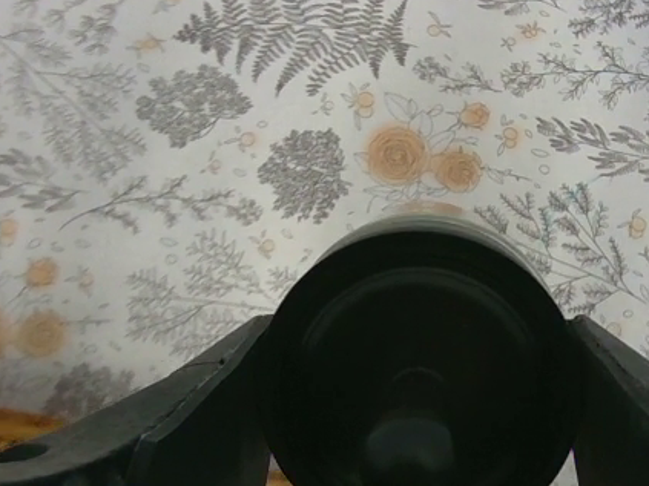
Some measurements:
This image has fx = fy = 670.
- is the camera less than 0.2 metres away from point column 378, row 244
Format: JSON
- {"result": true}
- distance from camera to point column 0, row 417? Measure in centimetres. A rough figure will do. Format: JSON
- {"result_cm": 38}
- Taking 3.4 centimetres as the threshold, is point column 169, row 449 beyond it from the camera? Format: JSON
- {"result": true}
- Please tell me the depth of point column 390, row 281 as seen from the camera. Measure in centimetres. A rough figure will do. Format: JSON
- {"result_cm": 12}
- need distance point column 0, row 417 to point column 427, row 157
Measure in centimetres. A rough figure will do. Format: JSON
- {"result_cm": 28}
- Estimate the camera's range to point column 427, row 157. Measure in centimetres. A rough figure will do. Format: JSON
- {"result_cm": 43}
